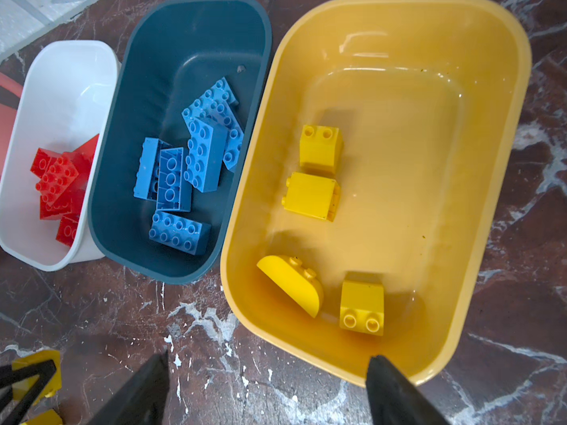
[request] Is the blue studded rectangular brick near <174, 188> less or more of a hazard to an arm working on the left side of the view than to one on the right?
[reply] more
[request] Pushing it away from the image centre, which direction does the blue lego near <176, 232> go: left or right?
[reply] left
